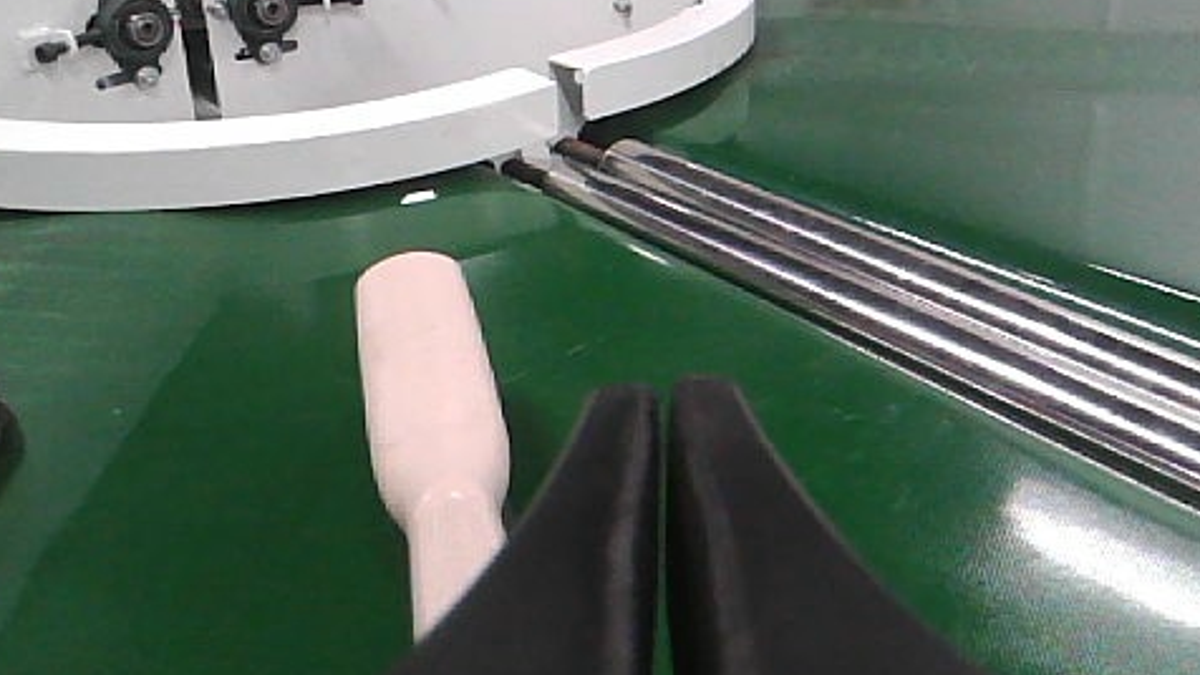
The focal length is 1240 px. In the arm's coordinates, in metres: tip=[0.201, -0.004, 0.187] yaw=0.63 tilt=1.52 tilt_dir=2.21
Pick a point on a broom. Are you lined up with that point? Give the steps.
Broom: at (432, 406)
Going straight down, the gripper lands: below the image
Offset right in the image ≈ -0.060 m
Offset up in the image ≈ 0.192 m
Image right, in the arm's axes = (cos(yaw), sin(yaw)) = (cos(0.63), sin(0.63)) = (0.808, 0.589)
Image up, in the arm's axes = (-sin(yaw), cos(yaw)) = (-0.589, 0.808)
Move = offset right · image right + offset up · image up = -0.060 · (0.808, 0.589) + 0.192 · (-0.589, 0.808) = (-0.162, 0.120) m
Target = tip + move = (0.201, -0.004) + (-0.162, 0.120) = (0.039, 0.116) m
Length of the move = √((-0.162)² + 0.120²) = 0.202 m
Lined up (within 0.02 m)? 0.202 ≥ 0.02, so no
